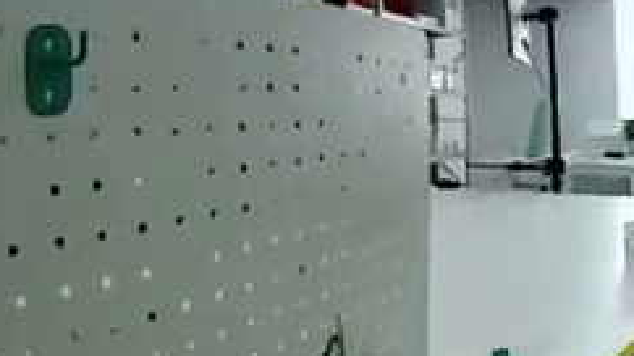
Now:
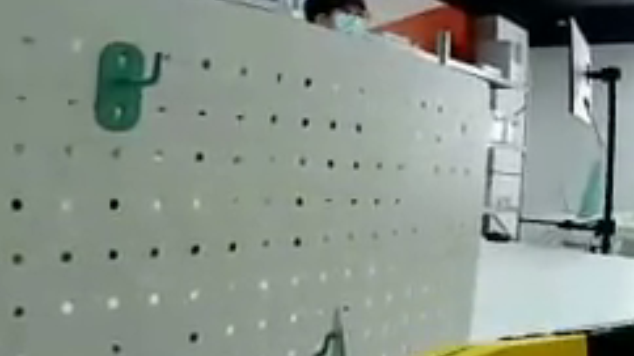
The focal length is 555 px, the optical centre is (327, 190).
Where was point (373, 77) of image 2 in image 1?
[307, 36]
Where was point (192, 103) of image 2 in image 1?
[125, 79]
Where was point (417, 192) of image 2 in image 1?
[362, 147]
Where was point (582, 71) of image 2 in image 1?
[519, 14]
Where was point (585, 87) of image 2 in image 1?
[523, 29]
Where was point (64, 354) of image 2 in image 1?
[23, 351]
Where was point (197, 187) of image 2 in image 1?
[138, 164]
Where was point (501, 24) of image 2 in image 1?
out of view
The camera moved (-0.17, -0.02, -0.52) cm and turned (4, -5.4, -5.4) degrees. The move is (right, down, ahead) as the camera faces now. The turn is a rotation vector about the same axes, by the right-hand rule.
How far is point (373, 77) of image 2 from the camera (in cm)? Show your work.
Match in image 1: (307, 36)
Lens distortion: small
Corrected for the turn = (307, 36) rotated by (-4, 5.4, 5.4) degrees = (372, 78)
Shift in x = 372 - 373 = -1 px, too small to triangulate
Depth: about 39.8 cm
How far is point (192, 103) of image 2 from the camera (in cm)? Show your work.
Match in image 1: (125, 79)
Lens distortion: too large to triangulate
Depth: about 29.4 cm
